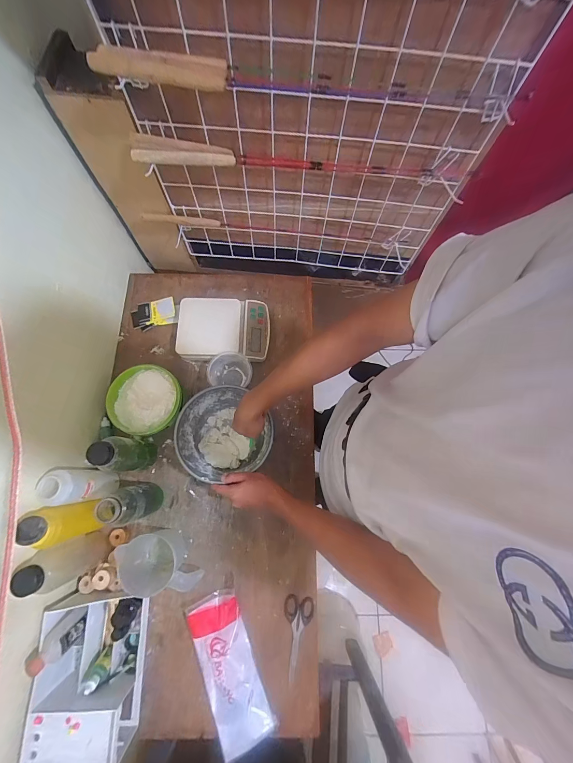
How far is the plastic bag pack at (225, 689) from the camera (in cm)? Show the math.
Edge pixels: (210, 596), (251, 749)
Real size across the view ≈ 30.3 cm
Apparent size = sqrt((251 - 210)^2 + (749 - 596)^2) = 158 px
Focal length ≈ 300 px
Distance from the camera = focal length * real size / apparent size = 300 * 30.3 / 158 = 57.5 cm
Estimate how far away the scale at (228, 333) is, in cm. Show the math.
Edge pixels: (176, 329), (270, 329)
Real size across the view ≈ 23.3 cm
Apparent size = 270 - 176 = 94 px
Distance from the camera = focal length * real size / apparent size = 300 * 23.3 / 94 = 74.4 cm
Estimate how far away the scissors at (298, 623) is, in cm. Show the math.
Edge pixels: (291, 593), (291, 682)
Real size across the view ≈ 17.8 cm
Apparent size = 682 - 593 = 89 px
Distance from the camera = focal length * real size / apparent size = 300 * 17.8 / 89 = 60.0 cm
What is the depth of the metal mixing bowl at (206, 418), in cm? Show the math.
Edge pixels: (173, 435), (273, 435)
Real size across the view ≈ 22.2 cm
Apparent size = 273 - 173 = 100 px
Distance from the camera = focal length * real size / apparent size = 300 * 22.2 / 100 = 66.6 cm
